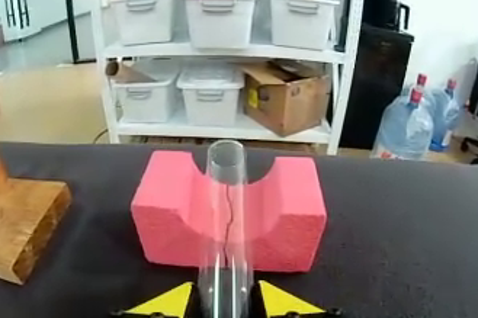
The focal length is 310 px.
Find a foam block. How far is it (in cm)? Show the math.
Pixel: (282, 217)
Endpoints: (131, 207), (325, 216)
Apparent size = √((325 - 131)² + (216 - 207)²) = 194 px
Actual size ≈ 7.9 cm
Depth = focal length · actual size / apparent size = 310 · 7.9 / 194 = 12.6 cm
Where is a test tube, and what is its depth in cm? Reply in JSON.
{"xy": [224, 256], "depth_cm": 11.3}
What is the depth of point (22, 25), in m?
2.847
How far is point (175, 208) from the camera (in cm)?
12.1
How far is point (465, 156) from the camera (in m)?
1.648
